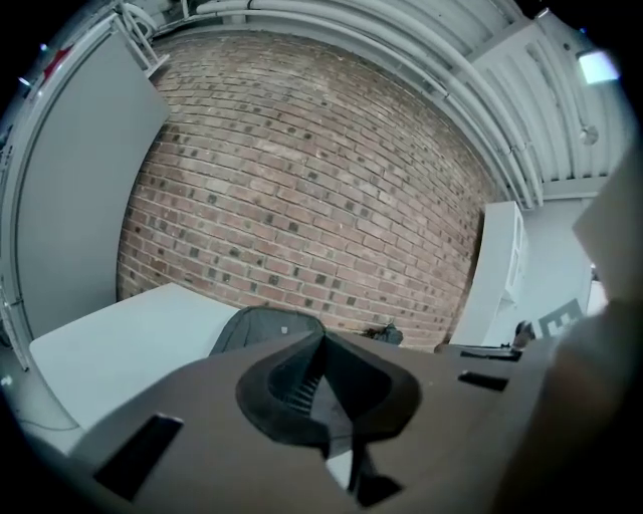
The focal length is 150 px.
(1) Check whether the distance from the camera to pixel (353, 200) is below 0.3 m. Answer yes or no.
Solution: no
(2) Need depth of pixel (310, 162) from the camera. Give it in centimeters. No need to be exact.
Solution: 60
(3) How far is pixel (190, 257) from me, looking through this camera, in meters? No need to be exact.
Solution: 0.53
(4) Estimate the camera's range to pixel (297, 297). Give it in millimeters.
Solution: 649
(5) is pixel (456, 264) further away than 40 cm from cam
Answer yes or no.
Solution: yes
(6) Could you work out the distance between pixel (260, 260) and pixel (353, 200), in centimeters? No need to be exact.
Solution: 48
